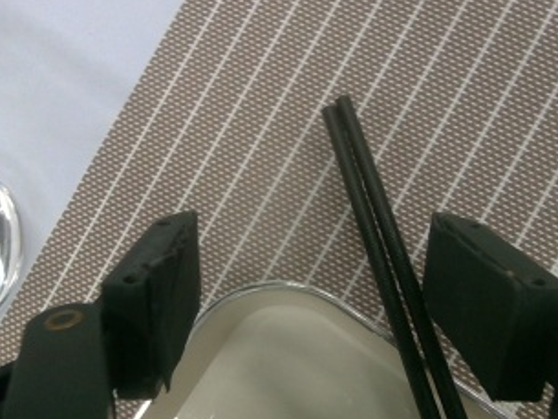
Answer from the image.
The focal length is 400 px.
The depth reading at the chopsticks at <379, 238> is 12.8 cm.
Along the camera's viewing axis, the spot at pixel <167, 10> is 14.5 cm out.
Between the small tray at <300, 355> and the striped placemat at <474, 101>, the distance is 10.0 cm.
